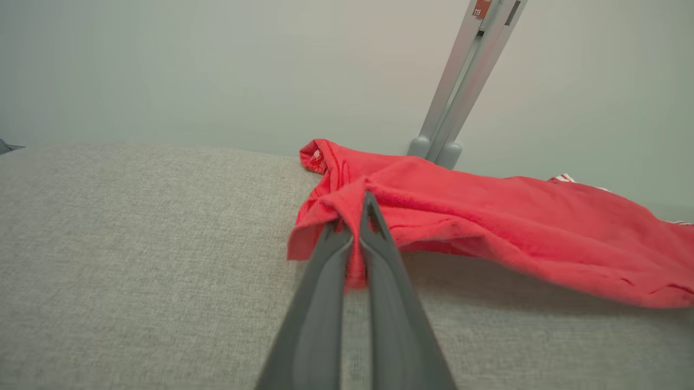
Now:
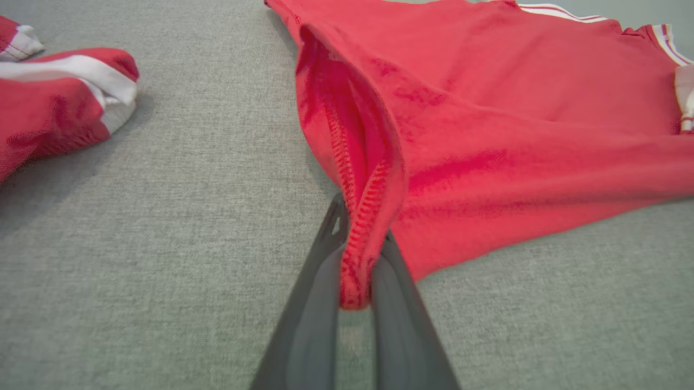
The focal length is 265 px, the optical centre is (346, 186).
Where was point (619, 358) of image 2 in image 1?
out of view
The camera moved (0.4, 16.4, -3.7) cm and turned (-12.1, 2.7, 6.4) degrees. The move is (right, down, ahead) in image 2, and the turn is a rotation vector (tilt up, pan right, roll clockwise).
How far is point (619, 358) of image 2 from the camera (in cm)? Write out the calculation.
Same point in image 1: out of view, so can't triangulate
Estimated depth ~ 10.2 cm
